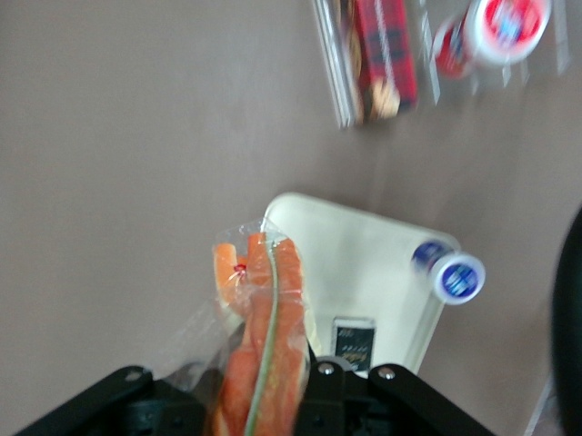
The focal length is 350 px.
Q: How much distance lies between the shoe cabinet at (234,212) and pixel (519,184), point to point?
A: Can't see any shoe cabinet
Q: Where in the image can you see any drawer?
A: Not in this picture
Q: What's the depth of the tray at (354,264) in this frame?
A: 46.4 cm
